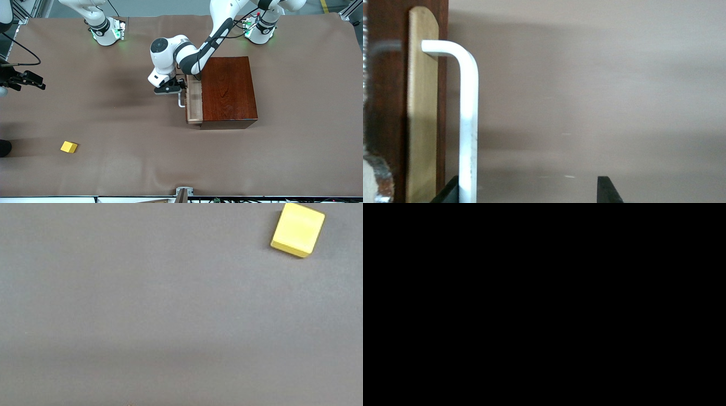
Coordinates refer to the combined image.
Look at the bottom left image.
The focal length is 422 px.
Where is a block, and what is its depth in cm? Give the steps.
Position in the image: (299, 230)
Opposite edges: (288, 253), (306, 207)
Span in the image = sqrt((306 - 288)^2 + (253 - 207)^2) = 49 px
True span: about 5.7 cm
Distance = focal length * true span / span in the image = 422 * 5.7 / 49 = 49.1 cm
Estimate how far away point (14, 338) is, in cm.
57.9
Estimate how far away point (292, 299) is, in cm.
56.5
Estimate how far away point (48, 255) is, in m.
0.565
